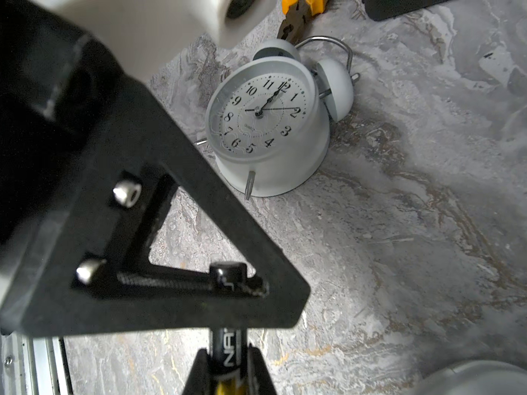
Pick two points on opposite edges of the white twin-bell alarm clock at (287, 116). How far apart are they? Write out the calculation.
True size ≈ 11.2 cm
Edges: (239, 68), (326, 154)
Size in pixels = √((326 - 239)² + (154 - 68)²) = 122 px
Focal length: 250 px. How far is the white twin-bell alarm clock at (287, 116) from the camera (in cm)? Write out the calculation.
Depth = focal length · true size / size in pixels = 250 · 11.2 / 122 = 23.0 cm
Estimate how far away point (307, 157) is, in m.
0.216
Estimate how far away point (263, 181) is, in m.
0.225
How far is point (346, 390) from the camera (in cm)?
17.4
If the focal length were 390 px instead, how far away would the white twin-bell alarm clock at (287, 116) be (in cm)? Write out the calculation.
Depth = focal length · true size / size in pixels = 390 · 11.2 / 122 = 35.8 cm
